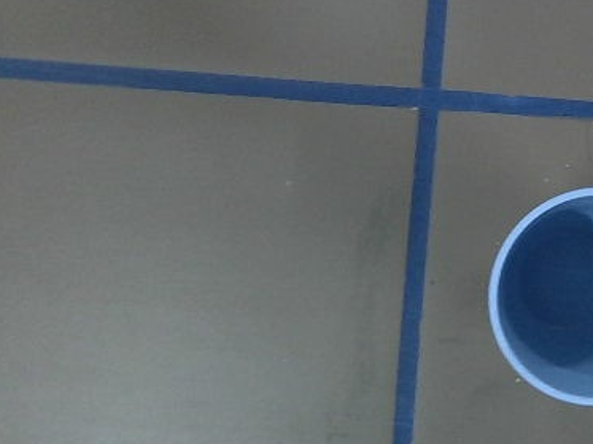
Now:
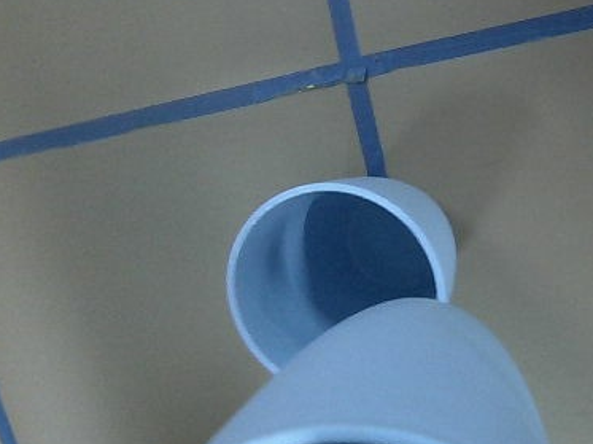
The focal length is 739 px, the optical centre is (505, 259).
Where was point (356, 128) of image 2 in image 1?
out of view
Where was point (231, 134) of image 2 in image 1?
out of view
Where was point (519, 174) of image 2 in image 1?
[59, 198]
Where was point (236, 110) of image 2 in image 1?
out of view
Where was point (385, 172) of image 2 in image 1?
out of view
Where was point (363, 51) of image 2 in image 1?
out of view
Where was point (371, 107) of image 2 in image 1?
out of view
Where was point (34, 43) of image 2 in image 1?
out of view
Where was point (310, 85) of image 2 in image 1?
out of view
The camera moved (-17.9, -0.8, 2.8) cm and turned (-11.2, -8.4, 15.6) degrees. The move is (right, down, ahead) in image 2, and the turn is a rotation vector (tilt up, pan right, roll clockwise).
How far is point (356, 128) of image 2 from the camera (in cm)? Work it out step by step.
Same point in image 1: out of view, so can't triangulate
Depth by eye ≈ 35.3 cm
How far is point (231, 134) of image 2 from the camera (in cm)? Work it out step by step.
Same point in image 1: out of view, so can't triangulate
Depth by eye ≈ 35.9 cm
